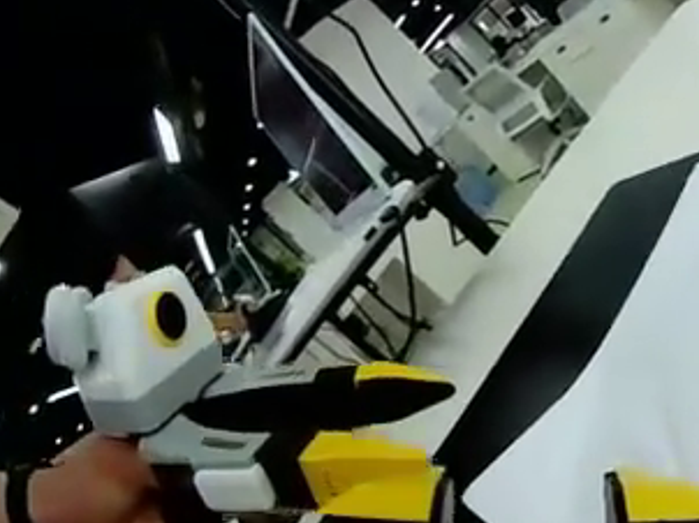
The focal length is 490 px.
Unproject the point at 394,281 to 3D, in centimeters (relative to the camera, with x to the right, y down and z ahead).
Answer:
(17.2, 7.5, 187.3)

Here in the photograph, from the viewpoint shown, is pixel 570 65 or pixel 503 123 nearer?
pixel 570 65

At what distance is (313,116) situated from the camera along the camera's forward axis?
50.5 cm

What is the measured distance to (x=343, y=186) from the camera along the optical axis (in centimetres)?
60.4

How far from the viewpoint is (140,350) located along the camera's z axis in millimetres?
206

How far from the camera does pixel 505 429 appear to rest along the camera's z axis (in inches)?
11.00

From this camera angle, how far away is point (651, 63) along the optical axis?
60.4 centimetres

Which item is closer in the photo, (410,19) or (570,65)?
(570,65)

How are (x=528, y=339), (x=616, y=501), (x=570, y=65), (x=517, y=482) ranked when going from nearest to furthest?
(x=616, y=501), (x=517, y=482), (x=528, y=339), (x=570, y=65)

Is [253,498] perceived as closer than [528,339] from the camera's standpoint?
Yes

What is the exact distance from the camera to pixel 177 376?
0.222 meters

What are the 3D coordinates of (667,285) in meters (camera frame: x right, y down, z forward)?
(0.175, 0.014, 0.231)

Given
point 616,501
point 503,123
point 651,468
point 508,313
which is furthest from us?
point 503,123

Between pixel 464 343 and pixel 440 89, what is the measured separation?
3599 millimetres

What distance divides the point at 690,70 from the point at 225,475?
60.3 centimetres

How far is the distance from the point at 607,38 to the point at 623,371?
2537 millimetres

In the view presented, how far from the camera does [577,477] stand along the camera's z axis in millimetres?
191

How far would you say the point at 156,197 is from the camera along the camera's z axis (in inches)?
66.22

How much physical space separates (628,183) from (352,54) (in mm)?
4576

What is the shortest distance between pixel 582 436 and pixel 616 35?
8.333 ft

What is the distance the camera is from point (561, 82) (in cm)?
270.7

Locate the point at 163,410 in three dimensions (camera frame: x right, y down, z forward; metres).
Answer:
(-0.091, 0.066, 0.210)

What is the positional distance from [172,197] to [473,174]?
2853 millimetres
